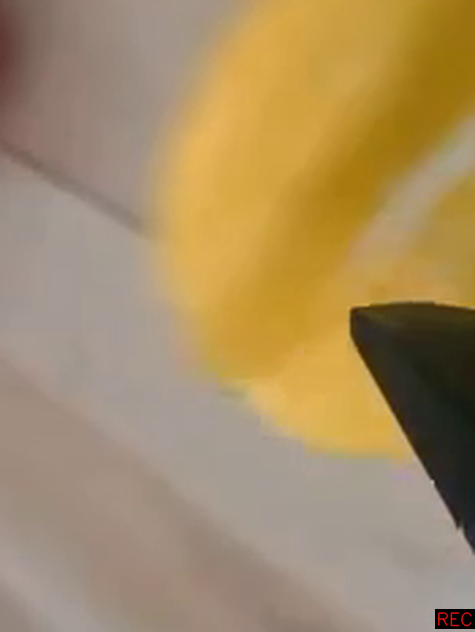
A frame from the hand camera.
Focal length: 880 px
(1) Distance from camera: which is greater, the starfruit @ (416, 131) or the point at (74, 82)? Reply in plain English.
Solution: Between the starfruit @ (416, 131) and the point at (74, 82), the object deeper in the scene is the point at (74, 82).
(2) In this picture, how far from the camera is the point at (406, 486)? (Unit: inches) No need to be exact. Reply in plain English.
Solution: The point at (406, 486) has a depth from the camera of 7 inches.
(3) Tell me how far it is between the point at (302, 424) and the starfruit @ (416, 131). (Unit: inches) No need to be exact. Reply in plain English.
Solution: The Euclidean distance from the point at (302, 424) to the starfruit @ (416, 131) measures 2 inches.
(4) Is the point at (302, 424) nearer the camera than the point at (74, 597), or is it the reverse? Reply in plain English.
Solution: The nearer to the camera, of the point at (302, 424) and the point at (74, 597), is the point at (302, 424).
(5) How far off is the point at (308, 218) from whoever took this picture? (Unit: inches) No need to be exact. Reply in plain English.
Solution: The camera sees the point at (308, 218) at a depth of 5 inches.
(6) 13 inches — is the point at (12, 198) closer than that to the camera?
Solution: yep
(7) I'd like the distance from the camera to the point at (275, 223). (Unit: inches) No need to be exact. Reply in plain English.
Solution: The camera depth at the point at (275, 223) is 5 inches.
